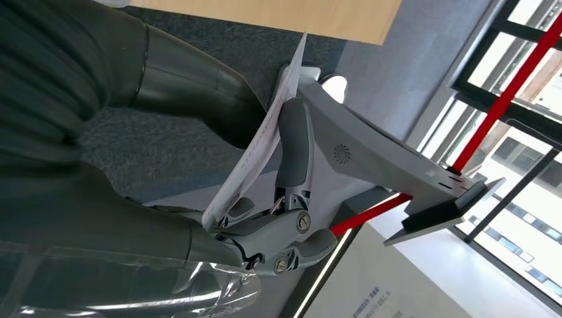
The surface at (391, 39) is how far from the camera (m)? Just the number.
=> 1.98
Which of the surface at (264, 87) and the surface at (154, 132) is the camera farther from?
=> surface at (264, 87)
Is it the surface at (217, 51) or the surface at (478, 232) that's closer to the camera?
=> surface at (217, 51)
